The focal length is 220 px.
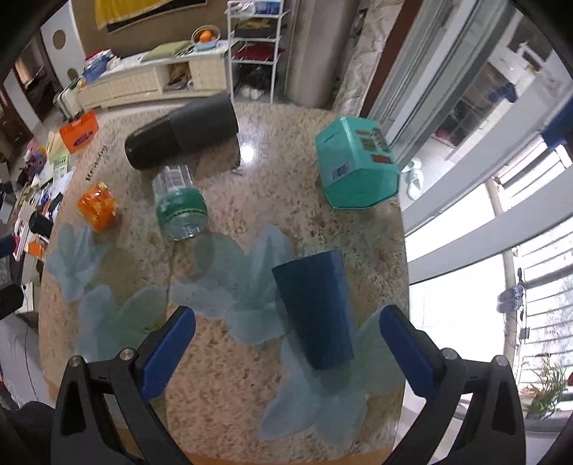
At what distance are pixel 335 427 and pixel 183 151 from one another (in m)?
0.447

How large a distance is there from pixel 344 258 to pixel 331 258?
3.30 inches

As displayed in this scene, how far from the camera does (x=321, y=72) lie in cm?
109.9

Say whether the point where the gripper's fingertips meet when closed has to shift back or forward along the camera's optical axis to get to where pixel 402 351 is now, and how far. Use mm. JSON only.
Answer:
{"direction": "back", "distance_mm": 47}

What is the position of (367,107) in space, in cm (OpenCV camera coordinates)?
(54.6, -94.7, 123.4)

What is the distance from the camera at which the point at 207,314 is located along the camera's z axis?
243 millimetres

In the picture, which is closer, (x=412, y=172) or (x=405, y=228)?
(x=405, y=228)

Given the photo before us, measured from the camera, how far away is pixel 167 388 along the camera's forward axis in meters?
0.204

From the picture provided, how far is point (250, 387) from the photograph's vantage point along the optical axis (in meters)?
0.221

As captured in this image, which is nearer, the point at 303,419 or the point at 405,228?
the point at 303,419

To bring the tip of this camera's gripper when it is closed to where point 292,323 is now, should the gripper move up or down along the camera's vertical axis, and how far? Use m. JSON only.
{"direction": "down", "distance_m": 0.058}

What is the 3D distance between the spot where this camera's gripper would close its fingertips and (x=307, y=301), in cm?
7.8

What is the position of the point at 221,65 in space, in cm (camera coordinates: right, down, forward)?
(-45.1, -120.1, 106.7)

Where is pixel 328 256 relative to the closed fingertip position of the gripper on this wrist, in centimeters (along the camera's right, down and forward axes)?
(3.7, -2.5, 7.6)

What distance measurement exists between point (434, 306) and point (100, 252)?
143.4 cm

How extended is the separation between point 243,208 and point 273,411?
26.9 centimetres

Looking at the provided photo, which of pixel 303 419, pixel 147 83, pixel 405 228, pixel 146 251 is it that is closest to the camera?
pixel 303 419

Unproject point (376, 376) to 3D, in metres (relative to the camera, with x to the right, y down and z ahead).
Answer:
(0.117, 0.177, 0.237)

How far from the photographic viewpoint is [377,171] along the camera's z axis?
220 mm

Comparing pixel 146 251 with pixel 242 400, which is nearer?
pixel 242 400

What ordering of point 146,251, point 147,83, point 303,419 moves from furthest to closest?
1. point 147,83
2. point 146,251
3. point 303,419

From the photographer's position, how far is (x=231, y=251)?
0.271m

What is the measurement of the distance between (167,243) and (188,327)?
20.3cm

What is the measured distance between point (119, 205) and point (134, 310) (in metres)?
0.170

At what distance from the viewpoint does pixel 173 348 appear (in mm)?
82

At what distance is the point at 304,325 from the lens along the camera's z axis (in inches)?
8.17

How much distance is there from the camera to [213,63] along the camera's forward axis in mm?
1041
